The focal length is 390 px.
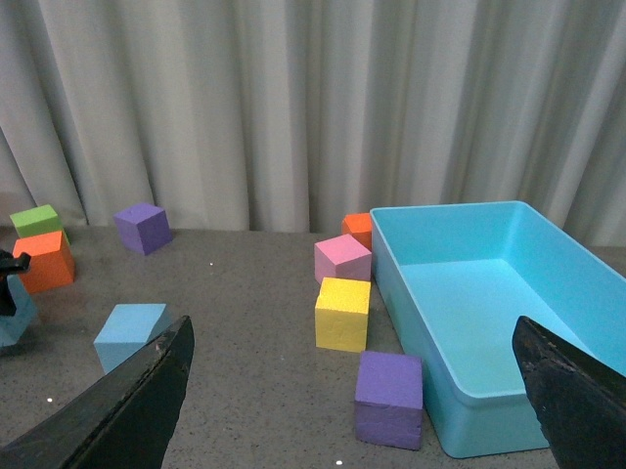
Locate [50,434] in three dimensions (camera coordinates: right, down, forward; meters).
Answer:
(-0.042, 0.031, 0.062)

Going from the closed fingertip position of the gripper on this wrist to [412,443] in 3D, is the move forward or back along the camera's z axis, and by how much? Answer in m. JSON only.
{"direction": "forward", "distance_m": 0.244}

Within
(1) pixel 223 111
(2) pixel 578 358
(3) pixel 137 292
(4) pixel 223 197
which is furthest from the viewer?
(4) pixel 223 197

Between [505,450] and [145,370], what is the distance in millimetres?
374

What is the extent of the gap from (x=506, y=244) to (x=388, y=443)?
387 millimetres

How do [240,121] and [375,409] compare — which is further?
[240,121]

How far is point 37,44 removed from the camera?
0.583 m

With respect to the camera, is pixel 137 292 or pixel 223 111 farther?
pixel 223 111

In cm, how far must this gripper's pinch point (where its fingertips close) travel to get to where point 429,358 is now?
29.0

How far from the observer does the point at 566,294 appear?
48.4 centimetres

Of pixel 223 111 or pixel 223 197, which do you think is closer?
pixel 223 111

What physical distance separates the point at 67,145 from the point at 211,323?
430 millimetres

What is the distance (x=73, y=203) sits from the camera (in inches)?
27.69

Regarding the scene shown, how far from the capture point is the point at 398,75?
0.619 meters

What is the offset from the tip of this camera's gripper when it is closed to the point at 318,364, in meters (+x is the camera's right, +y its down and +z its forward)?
(-0.002, 0.119, 0.338)

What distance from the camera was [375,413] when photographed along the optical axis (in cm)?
33.5

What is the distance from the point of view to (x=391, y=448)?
353 millimetres

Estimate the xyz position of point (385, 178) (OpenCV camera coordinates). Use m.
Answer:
(0.131, -0.110, 0.703)

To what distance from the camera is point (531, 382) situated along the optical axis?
3.61 inches

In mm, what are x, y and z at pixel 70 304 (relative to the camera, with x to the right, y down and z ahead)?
(-335, 90, 533)

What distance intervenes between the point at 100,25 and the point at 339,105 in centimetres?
36.0

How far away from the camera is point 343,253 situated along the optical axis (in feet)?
1.716

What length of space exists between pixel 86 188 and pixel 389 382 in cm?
62.8

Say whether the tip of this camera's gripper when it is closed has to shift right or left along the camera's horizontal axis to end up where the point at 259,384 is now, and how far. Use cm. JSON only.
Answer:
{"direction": "left", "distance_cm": 6.5}

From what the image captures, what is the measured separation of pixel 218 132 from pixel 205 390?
38.9cm

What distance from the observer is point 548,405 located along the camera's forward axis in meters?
0.086

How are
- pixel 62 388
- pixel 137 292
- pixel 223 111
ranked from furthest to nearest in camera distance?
pixel 223 111, pixel 137 292, pixel 62 388
